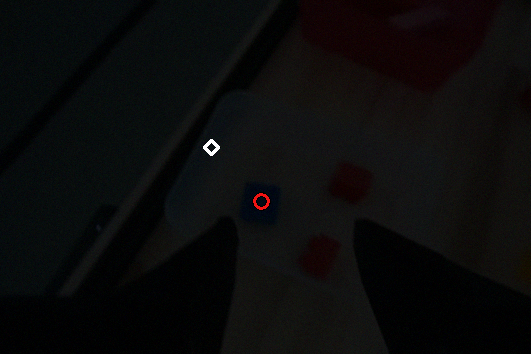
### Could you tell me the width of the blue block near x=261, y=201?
about 0.032 m

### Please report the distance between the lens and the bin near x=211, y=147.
about 0.268 m

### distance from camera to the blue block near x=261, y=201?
about 0.277 m

